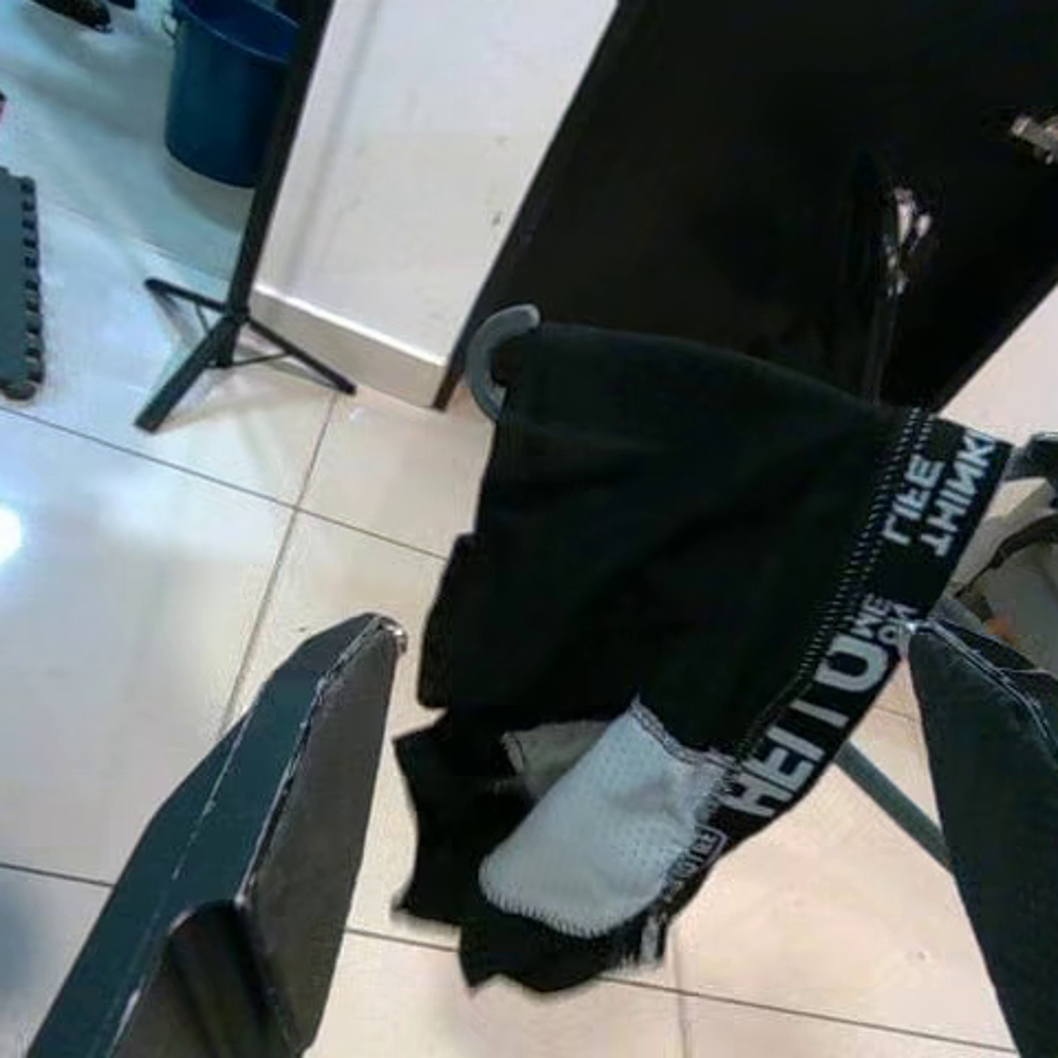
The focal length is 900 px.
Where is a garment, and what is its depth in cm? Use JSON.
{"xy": [697, 560], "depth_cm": 27.2}
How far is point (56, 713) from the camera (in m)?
0.858
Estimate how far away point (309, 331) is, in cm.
131.0
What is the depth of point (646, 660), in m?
0.286
